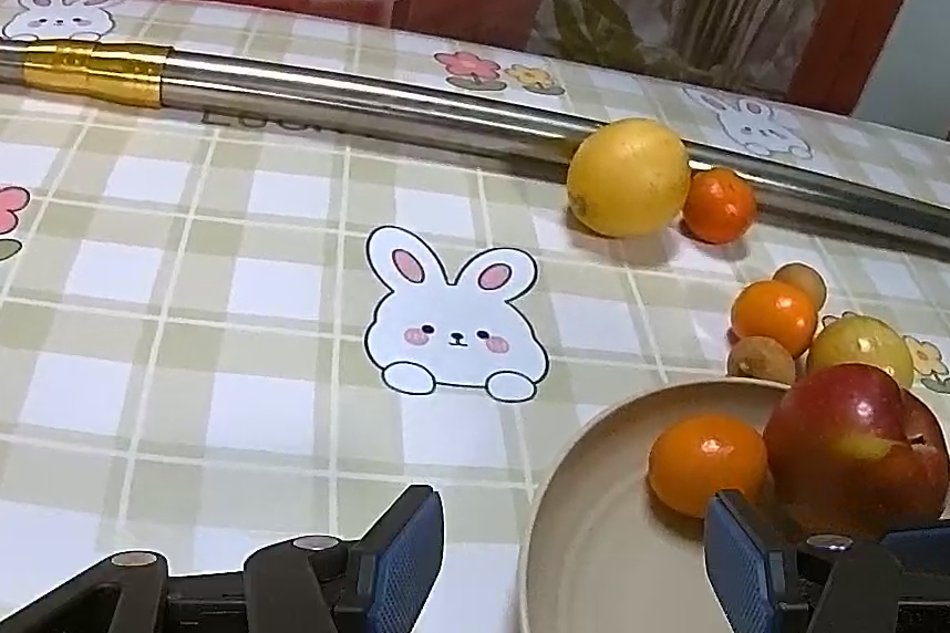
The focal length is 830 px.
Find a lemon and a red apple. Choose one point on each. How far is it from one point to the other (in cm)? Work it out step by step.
Lemon: pixel (631, 167), depth ~ 34.7 cm
Red apple: pixel (859, 452), depth ~ 22.4 cm
Gap across the image ~ 11.5 cm
Depth gap = 34.7 - 22.4 = 12.3 cm
Total distance = sqrt(gap across the image**2 + depth gap**2) = sqrt(11.5**2 + 12.3**2) = 16.8 cm
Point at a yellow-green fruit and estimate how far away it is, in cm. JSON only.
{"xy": [859, 336], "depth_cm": 31.2}
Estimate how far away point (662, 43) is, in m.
0.732
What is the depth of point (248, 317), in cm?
27.3
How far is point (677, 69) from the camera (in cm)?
75.3
